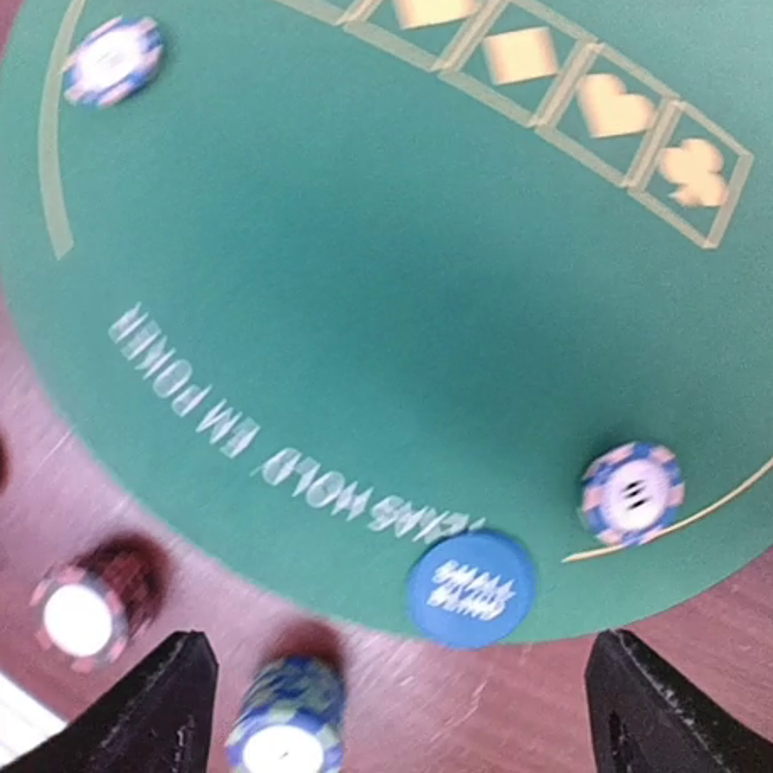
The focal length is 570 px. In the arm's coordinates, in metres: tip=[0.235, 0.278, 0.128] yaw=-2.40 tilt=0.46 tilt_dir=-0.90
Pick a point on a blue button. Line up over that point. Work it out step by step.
Blue button: pixel (472, 583)
Going straight down, the gripper lands at: (390, 525)
Gap right in the image ≈ 0.031 m
Gap up in the image ≈ -0.024 m
Image right, in the arm's axes = (cos(yaw), sin(yaw)) = (cos(-2.40), sin(-2.40)) = (-0.737, -0.675)
Image up, in the arm's axes = (-sin(yaw), cos(yaw)) = (0.675, -0.737)
Move = gap right × image right + gap up × image up = 0.031 × (-0.737, -0.675) + (-0.024) × (0.675, -0.737) = (-0.039, -0.003) m
Target = tip + move = (0.235, 0.278) + (-0.039, -0.003) = (0.196, 0.275) m
Distance to move = √((-0.039)² + (-0.003)²) = 0.039 m
Lined up already (within 0.02 m)? 0.039 ≥ 0.02, so no
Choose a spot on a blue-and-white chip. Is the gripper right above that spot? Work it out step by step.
Blue-and-white chip: pixel (111, 64)
Going straight down, the gripper lands at: (390, 525)
Gap right in the image ≈ -0.112 m
Gap up in the image ≈ 0.185 m
Image right, in the arm's axes = (cos(yaw), sin(yaw)) = (cos(-2.40), sin(-2.40)) = (-0.737, -0.675)
Image up, in the arm's axes = (-sin(yaw), cos(yaw)) = (0.675, -0.737)
Move = gap right × image right + gap up × image up = -0.112 × (-0.737, -0.675) + 0.185 × (0.675, -0.737) = (0.207, -0.061) m
Target = tip + move = (0.235, 0.278) + (0.207, -0.061) = (0.442, 0.217) m
Distance to move = √(0.207² + (-0.061)²) = 0.216 m
Lined up (within 0.02 m)? 0.216 ≥ 0.02, so no
